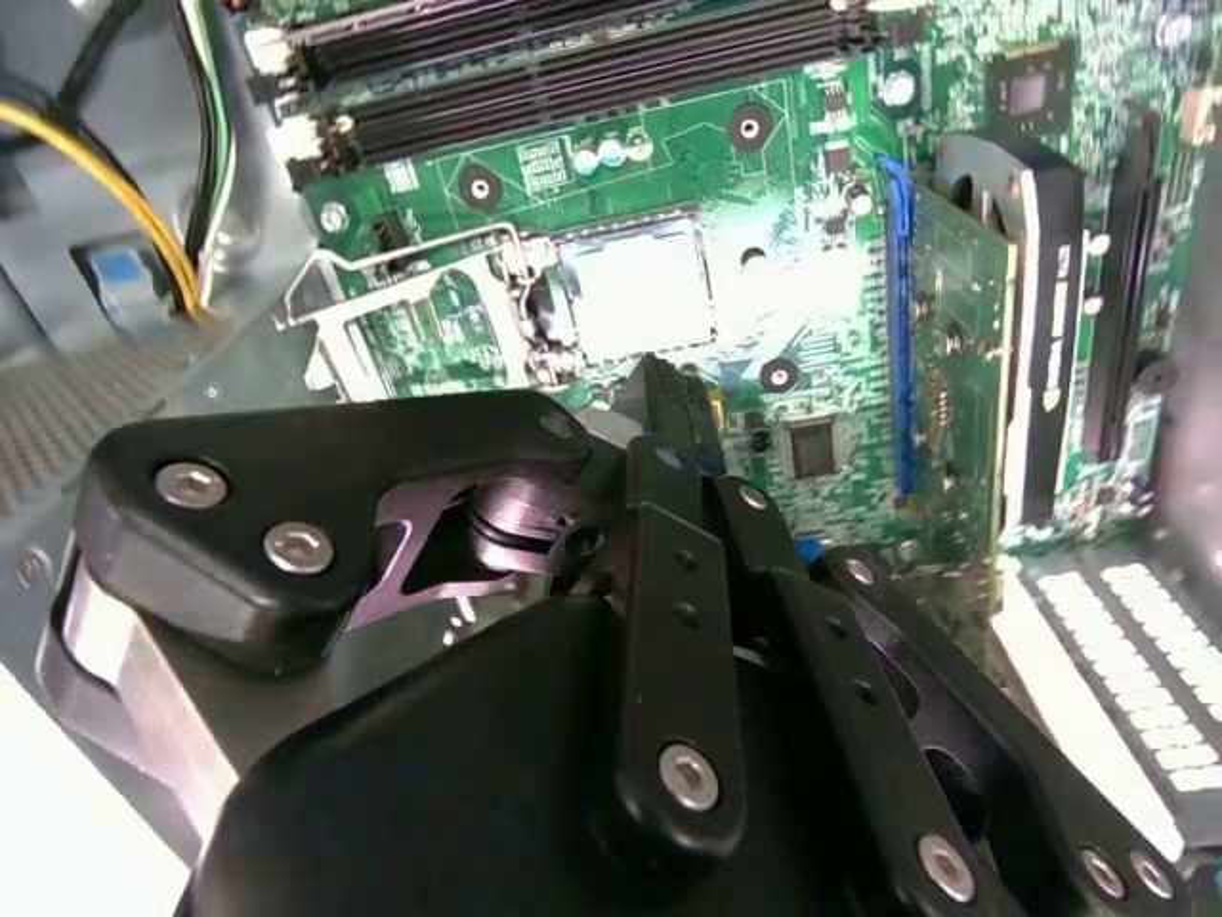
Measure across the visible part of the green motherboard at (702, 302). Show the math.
Physical size ~ 26.1 cm
Endpoints: (287, 302), (1177, 302)
Apparent size = 1177 - 287 = 890 px
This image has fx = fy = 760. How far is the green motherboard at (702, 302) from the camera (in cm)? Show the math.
Depth = focal length * physical size / apparent size = 760 * 26.1 / 890 = 22.3 cm
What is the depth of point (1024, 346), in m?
0.156
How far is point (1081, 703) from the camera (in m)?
0.220
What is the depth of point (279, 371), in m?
0.200
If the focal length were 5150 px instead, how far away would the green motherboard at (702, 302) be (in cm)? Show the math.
Depth = focal length * physical size / apparent size = 5150 * 26.1 / 890 = 151.0 cm
